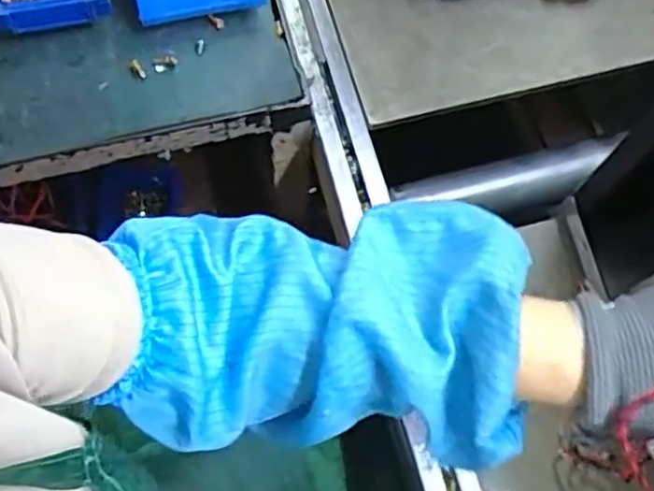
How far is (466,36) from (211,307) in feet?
1.32

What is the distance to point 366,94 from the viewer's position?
1.924 ft

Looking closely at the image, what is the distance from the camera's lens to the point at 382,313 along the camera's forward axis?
0.32 m

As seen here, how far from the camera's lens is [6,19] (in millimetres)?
534

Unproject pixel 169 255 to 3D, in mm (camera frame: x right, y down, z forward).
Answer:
(-74, 5, 319)

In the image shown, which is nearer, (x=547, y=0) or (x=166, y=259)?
(x=166, y=259)

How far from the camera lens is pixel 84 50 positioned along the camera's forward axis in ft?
1.85

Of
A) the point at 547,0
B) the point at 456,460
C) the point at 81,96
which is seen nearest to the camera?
the point at 456,460

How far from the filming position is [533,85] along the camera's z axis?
1.968 ft

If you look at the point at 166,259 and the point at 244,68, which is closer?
the point at 166,259

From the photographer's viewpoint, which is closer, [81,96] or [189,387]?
[189,387]

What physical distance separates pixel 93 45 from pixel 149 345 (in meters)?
0.36

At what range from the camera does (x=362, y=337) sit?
0.31 metres

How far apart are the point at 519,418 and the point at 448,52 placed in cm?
36.2

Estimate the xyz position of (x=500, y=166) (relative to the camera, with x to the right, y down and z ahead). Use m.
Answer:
(0.147, -0.069, 0.599)

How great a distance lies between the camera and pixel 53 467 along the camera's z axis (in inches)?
9.83

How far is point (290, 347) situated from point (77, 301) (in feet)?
0.34

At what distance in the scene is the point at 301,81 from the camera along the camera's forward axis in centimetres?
57.5

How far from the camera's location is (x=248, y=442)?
22.99 inches

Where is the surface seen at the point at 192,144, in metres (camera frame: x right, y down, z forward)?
(-0.114, -0.085, 0.569)

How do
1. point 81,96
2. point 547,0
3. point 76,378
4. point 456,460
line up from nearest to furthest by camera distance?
point 76,378 → point 456,460 → point 81,96 → point 547,0

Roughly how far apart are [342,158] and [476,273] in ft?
0.94

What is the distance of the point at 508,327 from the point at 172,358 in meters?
0.15
